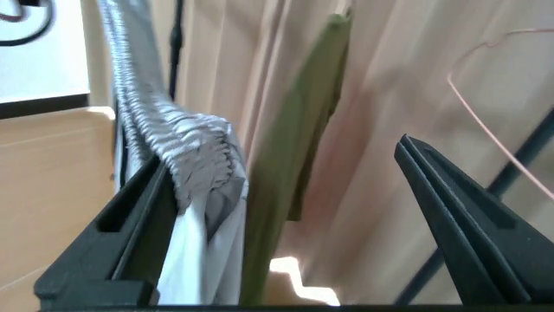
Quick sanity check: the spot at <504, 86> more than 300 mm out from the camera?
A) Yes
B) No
A
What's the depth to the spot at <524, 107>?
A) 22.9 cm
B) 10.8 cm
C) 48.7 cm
C
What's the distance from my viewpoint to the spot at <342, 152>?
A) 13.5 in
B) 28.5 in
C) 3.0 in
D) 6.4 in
B
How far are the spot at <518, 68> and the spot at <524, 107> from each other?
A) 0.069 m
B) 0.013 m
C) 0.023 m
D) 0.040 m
A
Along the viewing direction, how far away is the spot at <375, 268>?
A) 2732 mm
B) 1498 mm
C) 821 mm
C
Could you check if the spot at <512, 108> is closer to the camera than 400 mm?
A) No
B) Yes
A
